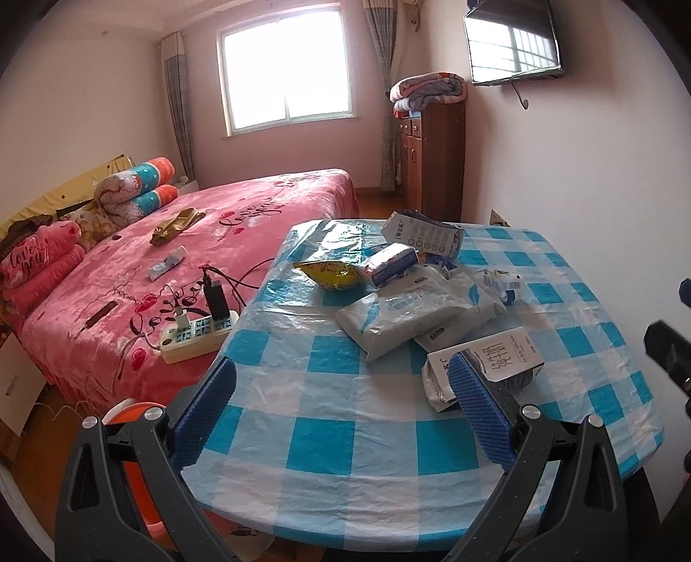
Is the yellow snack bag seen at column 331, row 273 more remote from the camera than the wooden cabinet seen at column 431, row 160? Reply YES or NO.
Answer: NO.
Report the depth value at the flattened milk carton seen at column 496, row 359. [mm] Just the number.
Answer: 225
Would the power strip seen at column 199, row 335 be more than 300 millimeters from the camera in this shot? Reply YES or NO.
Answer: YES.
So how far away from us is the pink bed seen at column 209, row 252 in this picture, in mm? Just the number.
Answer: 805
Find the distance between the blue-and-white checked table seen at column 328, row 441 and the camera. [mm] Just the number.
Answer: 205
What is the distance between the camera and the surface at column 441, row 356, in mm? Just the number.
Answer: 235
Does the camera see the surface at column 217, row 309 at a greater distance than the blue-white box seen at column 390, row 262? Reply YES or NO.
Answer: YES.
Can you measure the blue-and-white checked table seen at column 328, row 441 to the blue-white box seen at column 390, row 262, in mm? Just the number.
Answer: 226
